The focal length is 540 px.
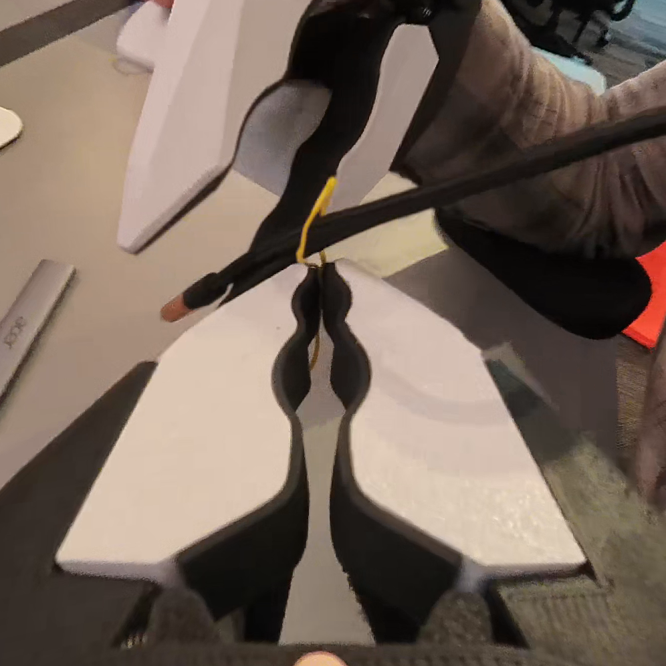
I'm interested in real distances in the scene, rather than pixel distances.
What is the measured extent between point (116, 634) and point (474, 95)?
0.956 ft

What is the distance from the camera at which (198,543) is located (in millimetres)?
66

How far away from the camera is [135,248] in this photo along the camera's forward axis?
0.11m

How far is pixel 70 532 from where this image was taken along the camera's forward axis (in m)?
0.07

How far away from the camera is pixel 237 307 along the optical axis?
0.11 meters

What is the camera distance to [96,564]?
6.4 cm

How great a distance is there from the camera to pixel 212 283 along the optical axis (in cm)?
14.4

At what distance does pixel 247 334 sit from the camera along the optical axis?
3.95 inches

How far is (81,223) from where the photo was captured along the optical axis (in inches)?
14.66

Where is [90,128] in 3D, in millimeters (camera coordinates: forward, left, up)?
(439, 203, 172)

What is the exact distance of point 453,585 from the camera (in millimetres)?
64

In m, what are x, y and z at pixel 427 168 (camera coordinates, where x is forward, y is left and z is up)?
(0.327, -0.057, 0.102)

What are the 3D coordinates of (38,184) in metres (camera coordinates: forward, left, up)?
(0.386, 0.216, 0.110)
